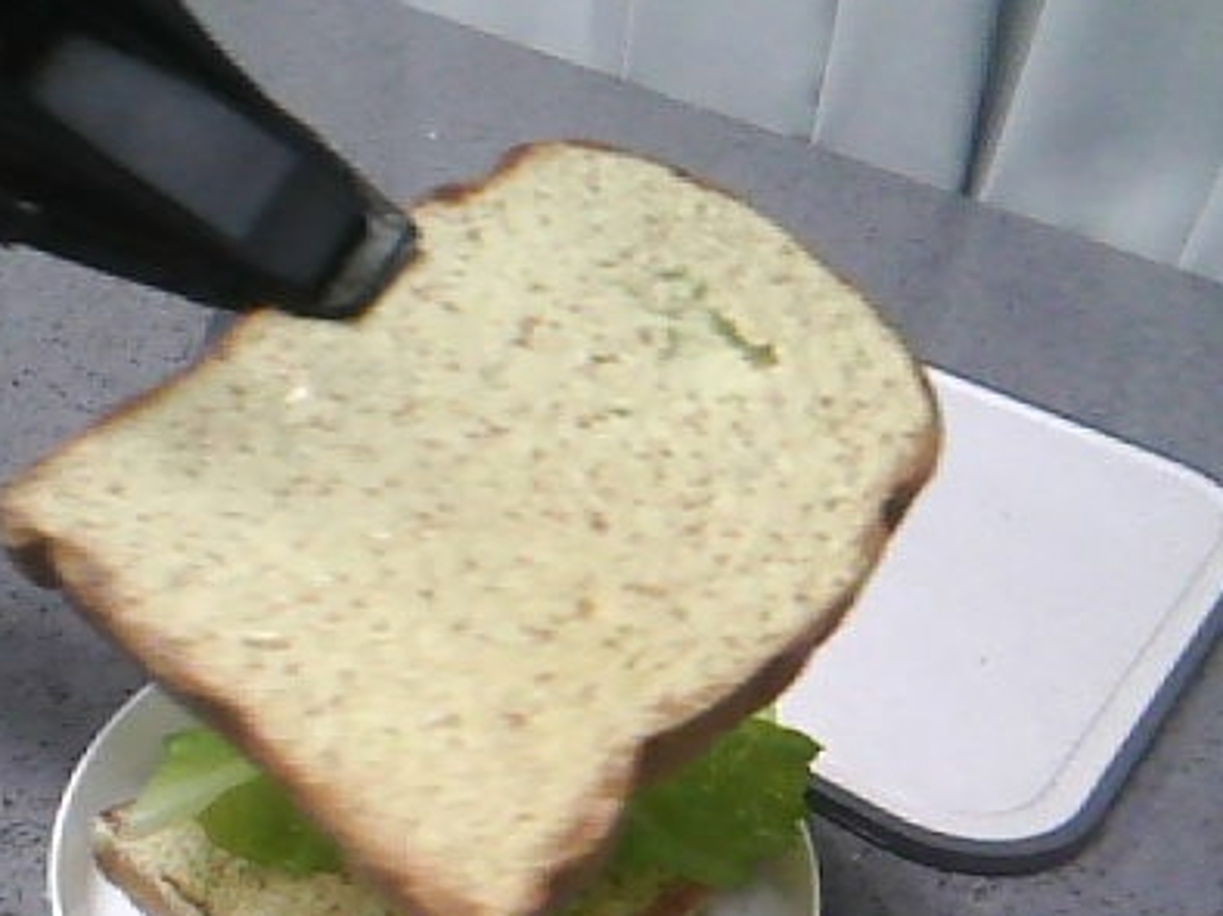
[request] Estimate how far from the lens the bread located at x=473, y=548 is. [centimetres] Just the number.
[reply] 23.7
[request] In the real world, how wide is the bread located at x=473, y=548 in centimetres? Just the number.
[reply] 9.6
